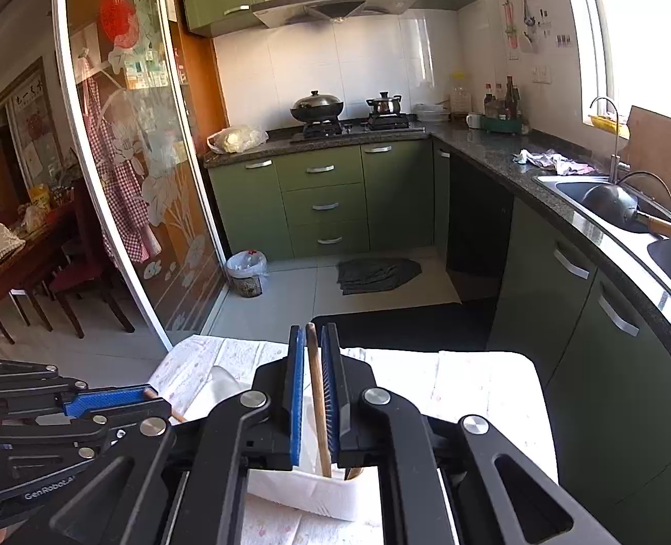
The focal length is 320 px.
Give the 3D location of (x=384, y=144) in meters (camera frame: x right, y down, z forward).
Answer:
(0.272, -0.680, 1.593)

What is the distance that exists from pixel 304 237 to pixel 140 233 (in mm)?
1014

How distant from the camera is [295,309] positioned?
1721 millimetres

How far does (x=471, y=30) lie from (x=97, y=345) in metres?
3.15

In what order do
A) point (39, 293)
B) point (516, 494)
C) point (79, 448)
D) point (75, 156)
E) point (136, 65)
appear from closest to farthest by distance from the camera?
point (516, 494) → point (79, 448) → point (136, 65) → point (75, 156) → point (39, 293)

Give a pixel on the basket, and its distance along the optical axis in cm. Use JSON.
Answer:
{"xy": [309, 493], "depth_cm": 20.0}

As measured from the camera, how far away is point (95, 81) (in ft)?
2.46

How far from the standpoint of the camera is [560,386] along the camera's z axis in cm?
60.6

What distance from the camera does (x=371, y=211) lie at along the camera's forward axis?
71.68 inches

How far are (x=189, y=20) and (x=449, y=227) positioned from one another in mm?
1916

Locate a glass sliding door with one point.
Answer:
(128, 151)

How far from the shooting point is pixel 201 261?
1.62 meters

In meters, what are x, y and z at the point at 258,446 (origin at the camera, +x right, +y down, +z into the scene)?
(-0.018, 0.042, 0.067)

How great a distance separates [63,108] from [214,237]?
7.030 feet

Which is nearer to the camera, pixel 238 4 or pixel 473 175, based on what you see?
pixel 473 175

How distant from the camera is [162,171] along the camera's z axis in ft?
4.11

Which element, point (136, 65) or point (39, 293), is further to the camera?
point (39, 293)

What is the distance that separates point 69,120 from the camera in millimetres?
657

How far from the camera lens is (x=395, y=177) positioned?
1694mm
